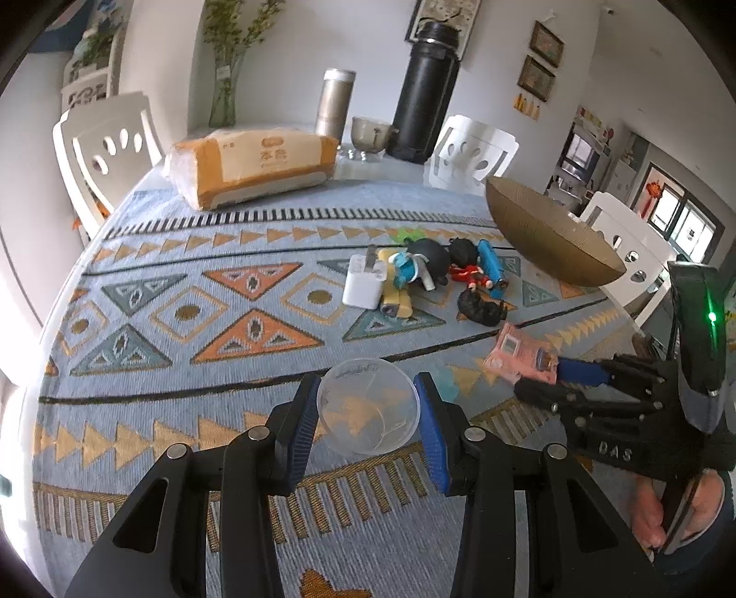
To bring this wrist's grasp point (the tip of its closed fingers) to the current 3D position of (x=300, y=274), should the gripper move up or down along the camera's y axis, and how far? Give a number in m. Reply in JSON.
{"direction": "up", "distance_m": 0.061}

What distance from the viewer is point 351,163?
1.615ft

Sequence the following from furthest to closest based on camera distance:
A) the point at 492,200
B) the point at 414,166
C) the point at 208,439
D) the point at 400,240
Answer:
the point at 414,166, the point at 492,200, the point at 400,240, the point at 208,439

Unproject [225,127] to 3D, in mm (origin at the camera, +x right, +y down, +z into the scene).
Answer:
(-432, -560, 670)

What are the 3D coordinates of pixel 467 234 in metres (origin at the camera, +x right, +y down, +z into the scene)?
(0.140, -0.100, 0.361)

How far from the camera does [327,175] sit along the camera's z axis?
14.03 inches

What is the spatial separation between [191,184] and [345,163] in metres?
0.326

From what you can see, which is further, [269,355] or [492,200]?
[492,200]

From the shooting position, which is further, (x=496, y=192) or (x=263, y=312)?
(x=496, y=192)

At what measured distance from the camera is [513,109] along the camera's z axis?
992mm

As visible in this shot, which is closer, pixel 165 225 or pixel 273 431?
pixel 273 431

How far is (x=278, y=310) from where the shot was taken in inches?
7.50

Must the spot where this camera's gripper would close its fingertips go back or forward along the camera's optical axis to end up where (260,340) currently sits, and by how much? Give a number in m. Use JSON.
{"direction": "forward", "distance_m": 0.039}

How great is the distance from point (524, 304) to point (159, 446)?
32.7 cm

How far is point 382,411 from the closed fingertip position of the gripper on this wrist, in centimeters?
2.2

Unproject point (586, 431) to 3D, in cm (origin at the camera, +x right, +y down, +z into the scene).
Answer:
(11.1, 6.2, 9.9)

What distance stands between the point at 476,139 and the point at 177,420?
103.5 cm

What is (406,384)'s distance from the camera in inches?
5.67

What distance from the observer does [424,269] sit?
0.223 metres

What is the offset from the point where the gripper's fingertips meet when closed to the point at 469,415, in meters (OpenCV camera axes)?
(0.066, 0.033, 0.029)

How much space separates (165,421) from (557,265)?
40.0cm

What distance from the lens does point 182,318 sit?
0.164 m

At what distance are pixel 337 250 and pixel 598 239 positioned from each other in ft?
1.521

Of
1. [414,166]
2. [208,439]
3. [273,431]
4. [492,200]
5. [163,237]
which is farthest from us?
[414,166]

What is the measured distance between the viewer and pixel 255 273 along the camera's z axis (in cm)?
21.3

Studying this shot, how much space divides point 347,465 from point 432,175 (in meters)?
0.601

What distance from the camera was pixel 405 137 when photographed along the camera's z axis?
0.582 meters
